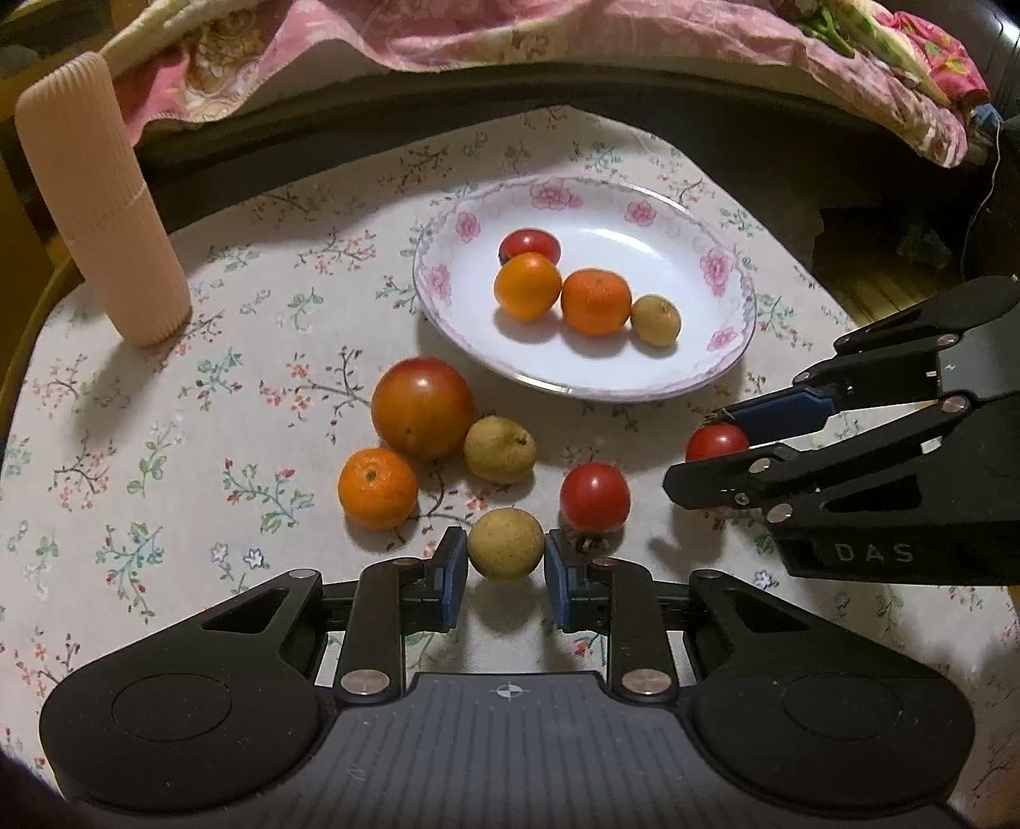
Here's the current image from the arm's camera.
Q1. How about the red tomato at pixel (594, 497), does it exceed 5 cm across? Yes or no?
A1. No.

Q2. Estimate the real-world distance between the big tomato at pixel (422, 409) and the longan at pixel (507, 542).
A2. approx 6.6 cm

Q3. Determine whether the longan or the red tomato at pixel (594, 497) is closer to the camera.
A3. The nearer one is the longan.

